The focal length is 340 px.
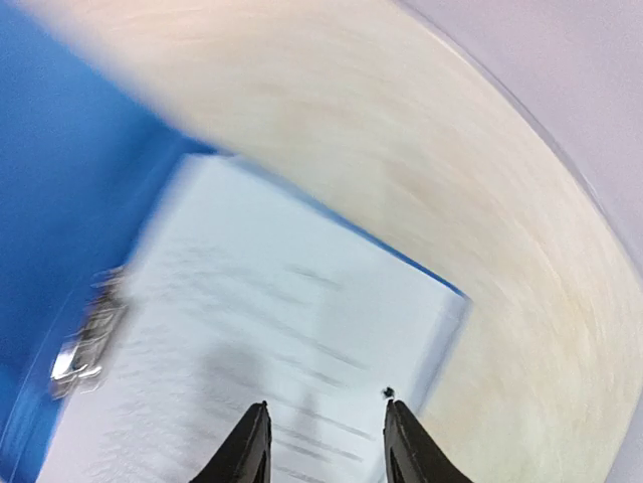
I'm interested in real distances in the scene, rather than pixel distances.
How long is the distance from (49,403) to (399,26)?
449mm

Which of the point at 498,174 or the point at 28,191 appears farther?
the point at 498,174

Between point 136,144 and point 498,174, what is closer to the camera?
point 136,144

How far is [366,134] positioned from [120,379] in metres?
0.251

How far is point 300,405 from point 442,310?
12.3 centimetres

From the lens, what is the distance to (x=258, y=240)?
21.6cm

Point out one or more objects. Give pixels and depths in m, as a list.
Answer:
- clip (85, 342): 0.177 m
- files (281, 332): 0.209 m

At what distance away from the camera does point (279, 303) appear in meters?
0.212

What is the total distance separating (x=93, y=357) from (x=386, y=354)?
195mm

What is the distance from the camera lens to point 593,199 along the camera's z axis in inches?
12.76

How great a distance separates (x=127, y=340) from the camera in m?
0.185

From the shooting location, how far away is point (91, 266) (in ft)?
0.632

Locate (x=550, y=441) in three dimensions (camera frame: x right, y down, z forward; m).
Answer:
(0.220, 0.195, 0.243)

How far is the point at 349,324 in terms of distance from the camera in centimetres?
22.1

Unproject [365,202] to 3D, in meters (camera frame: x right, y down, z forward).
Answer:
(0.031, -0.027, 0.249)

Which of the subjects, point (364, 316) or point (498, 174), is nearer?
point (364, 316)

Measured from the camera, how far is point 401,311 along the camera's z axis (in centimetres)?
23.4

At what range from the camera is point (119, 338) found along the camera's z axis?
184mm
